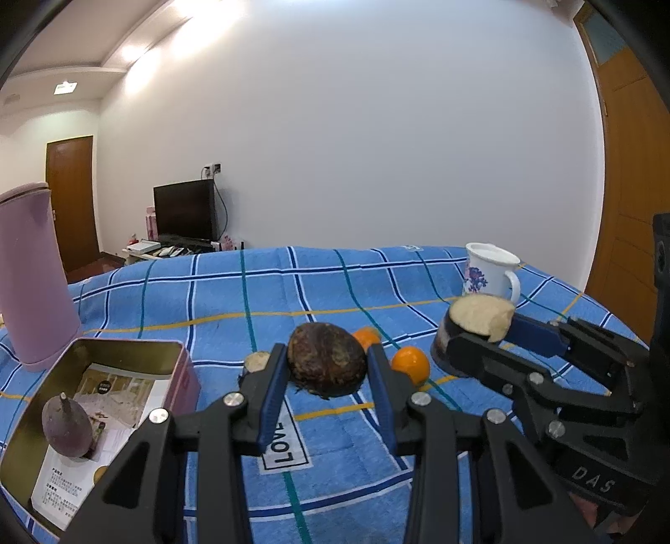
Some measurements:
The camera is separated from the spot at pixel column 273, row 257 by 15 inches.
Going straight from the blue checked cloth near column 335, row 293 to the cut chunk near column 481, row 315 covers 11 inches.
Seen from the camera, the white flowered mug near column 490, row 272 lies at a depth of 13 inches.
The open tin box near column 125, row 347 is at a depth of 7 inches.
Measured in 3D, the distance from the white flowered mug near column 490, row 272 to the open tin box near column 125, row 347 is 19 inches.
